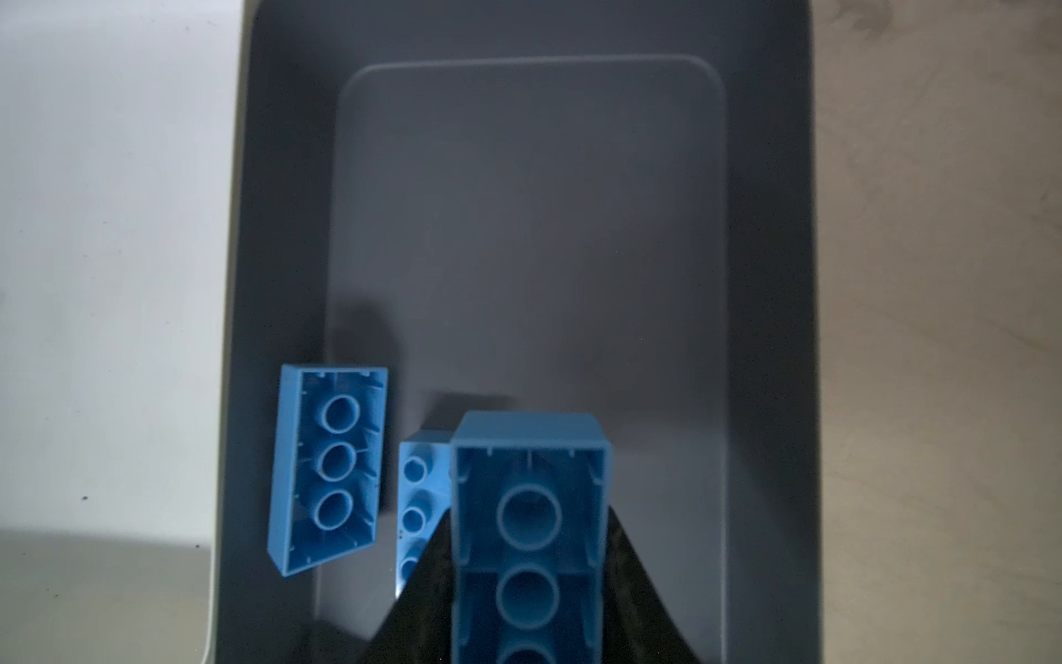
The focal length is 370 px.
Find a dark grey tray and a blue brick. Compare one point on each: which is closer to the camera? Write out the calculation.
Dark grey tray: pixel (495, 160), depth ~ 16.0 cm
Blue brick: pixel (333, 399), depth ~ 13.1 cm
Compare the depths: 13.1 < 16.0
Closer: blue brick
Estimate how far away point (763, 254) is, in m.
0.130
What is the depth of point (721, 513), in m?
0.146
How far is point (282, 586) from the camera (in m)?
0.141
